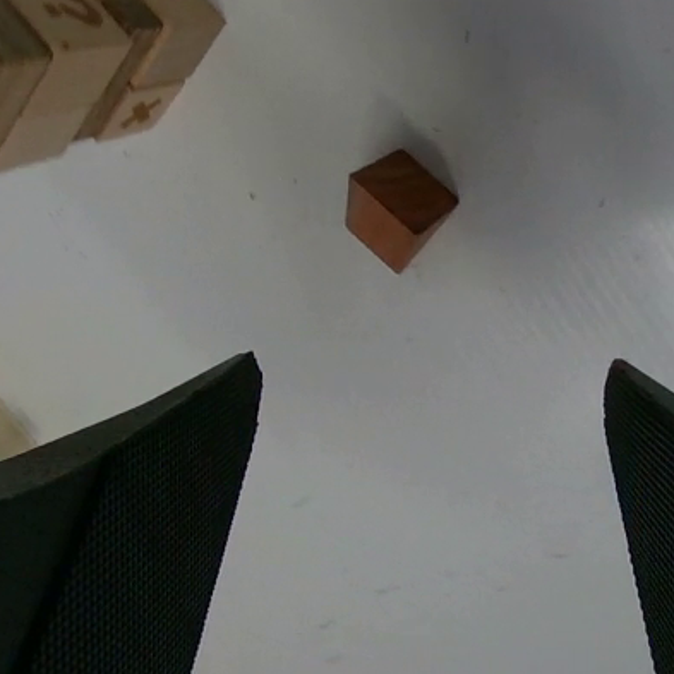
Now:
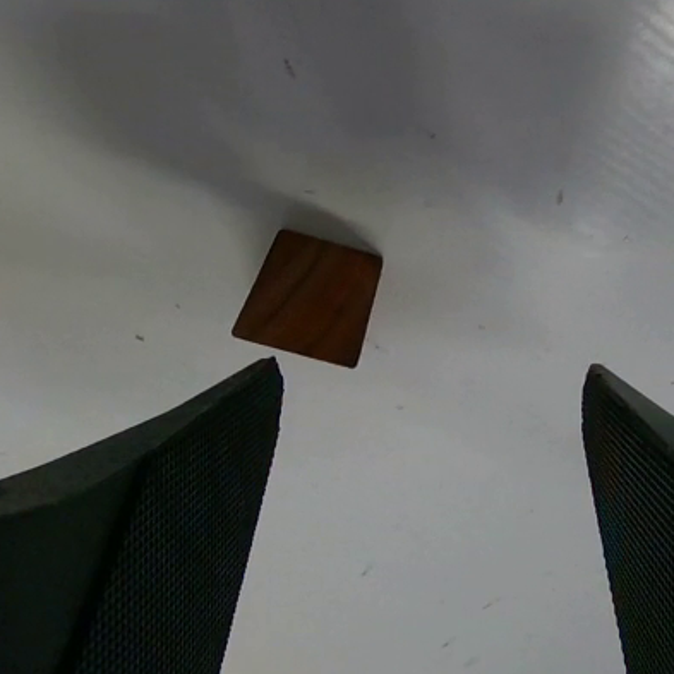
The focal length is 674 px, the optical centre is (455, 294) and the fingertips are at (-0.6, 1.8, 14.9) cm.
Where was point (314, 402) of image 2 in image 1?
[356, 293]
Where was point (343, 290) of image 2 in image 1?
[419, 210]
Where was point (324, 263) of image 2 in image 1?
[413, 182]
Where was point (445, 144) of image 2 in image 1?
[540, 133]
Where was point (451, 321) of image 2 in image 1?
[484, 276]
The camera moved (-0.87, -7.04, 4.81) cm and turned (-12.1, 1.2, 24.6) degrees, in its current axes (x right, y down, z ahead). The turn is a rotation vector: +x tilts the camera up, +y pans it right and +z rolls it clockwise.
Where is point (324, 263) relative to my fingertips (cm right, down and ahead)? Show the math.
In image 1: (413, 182)
Lens distortion: small
Without the rotation = (413, 182) rotated by (12.1, -1.2, -24.6) degrees = (320, 65)
Shift in y = 65 - 263 = -198 px
Pixels from centre = 65 - 294 = -229 px
Depth = (focal length * move down - pixels from centre * move ahead) / shift = (674 * (-7.04) - (-229) * 4.81) / (-198) = (-4744.96 - (-1101.49)) / (-198) = -3643.47 / (-198) = 18.4 cm
Right of the camera = (x - centre x) * depth / focal length = (324 - 455) * 18.4 / 674 = -3.6 cm
Down from the camera = (y - centre y) * depth / focal length = (263 - 294) * 18.4 / 674 = -0.8 cm
Offset = (right, down, depth) - fingertips = (-3.6, -0.8, 18.4) - (-0.6, 1.8, 14.9) = (-3.0, -2.6, 3.5) cm
Between the fingers? no
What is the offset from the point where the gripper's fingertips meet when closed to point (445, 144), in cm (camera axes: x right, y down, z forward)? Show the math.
In image 1: (540, 133)
Lens distortion: small
Without the rotation = (540, 133) rotated by (12.1, -1.2, -24.6) degrees = (420, -43)
Shift in y = -43 - 144 = -187 px
Pixels from centre = -43 - 294 = -337 px
Depth = (focal length * move down - pixels from centre * move ahead) / shift = (674 * (-7.04) - (-337) * 4.81) / (-187) = (-4744.96 - (-1620.97)) / (-187) = -3123.99 / (-187) = 16.7 cm
Right of the camera = (x - centre x) * depth / focal length = (445 - 455) * 16.7 / 674 = -0.2 cm
Down from the camera = (y - centre y) * depth / focal length = (144 - 294) * 16.7 / 674 = -3.7 cm
Offset = (right, down, depth) - fingertips = (-0.2, -3.7, 16.7) - (-0.6, 1.8, 14.9) = (0.4, -5.5, 1.8) cm
Between the fingers? no
